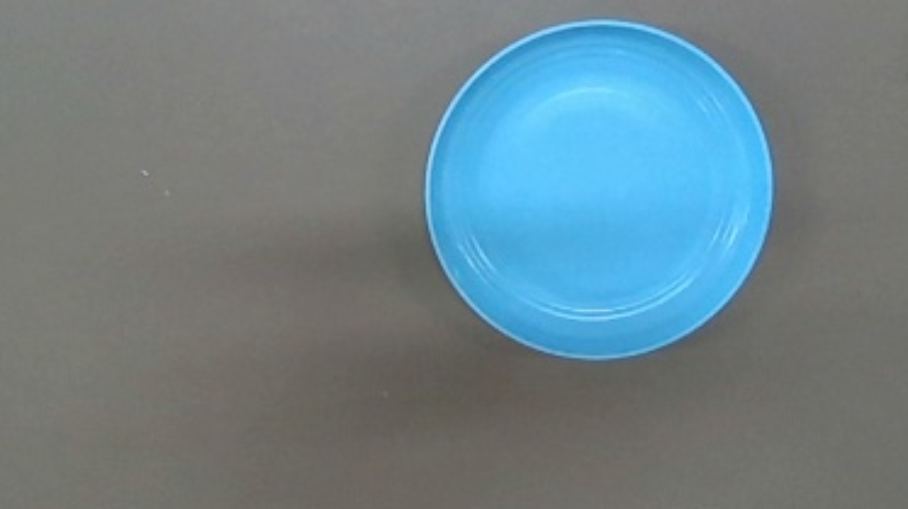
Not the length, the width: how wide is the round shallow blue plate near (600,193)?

About 19.6 centimeters.

